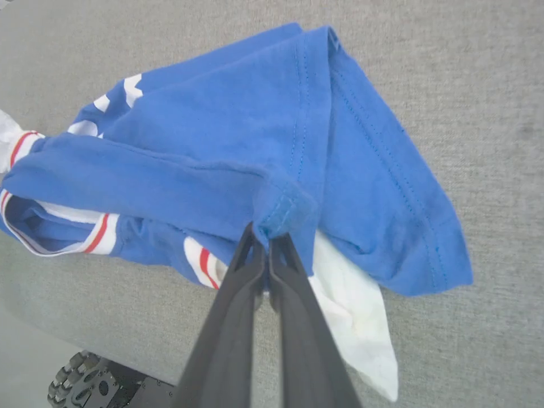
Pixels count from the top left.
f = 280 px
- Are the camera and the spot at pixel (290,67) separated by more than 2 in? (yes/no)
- yes
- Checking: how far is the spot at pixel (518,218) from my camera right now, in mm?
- Around 134 mm.
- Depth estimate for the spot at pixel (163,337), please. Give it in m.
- It's 0.213 m away.
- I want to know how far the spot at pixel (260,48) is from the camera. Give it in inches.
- Approximately 7.1 in.
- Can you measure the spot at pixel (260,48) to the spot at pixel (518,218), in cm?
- I get 17.0 cm.
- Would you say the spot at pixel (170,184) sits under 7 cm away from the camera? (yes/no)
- no
